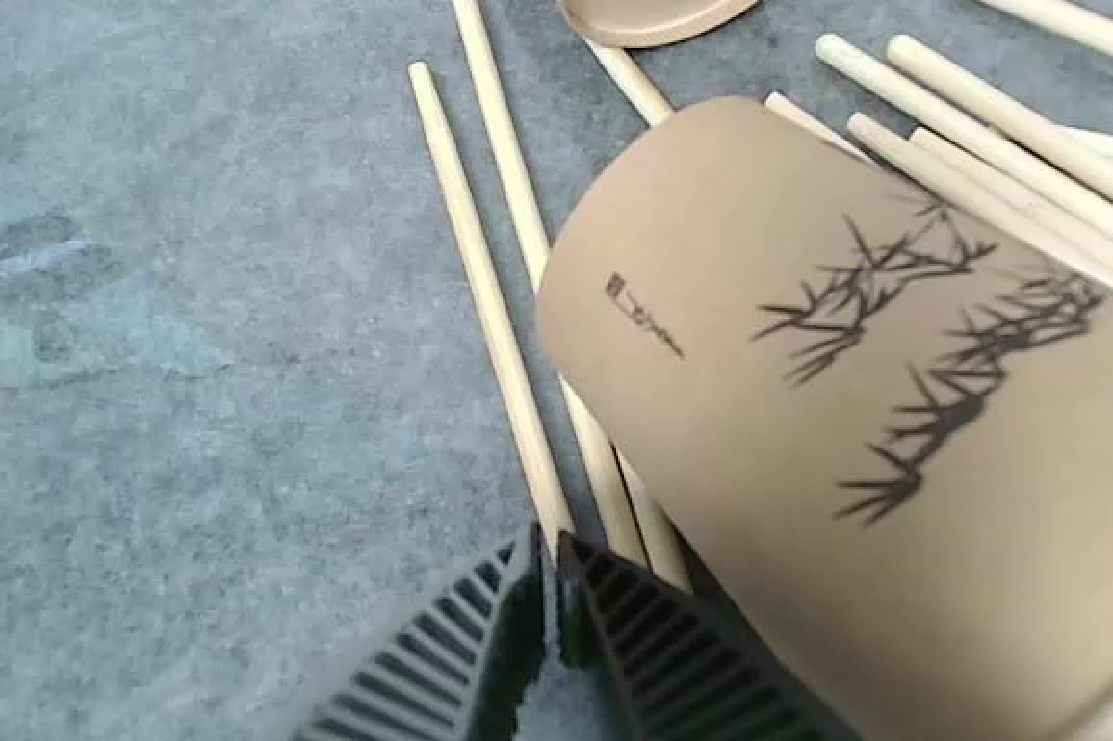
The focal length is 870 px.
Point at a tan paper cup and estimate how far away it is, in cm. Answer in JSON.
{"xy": [944, 459], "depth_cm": 9.0}
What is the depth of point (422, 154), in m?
0.186
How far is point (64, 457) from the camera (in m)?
0.171
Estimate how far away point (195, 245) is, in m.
0.183
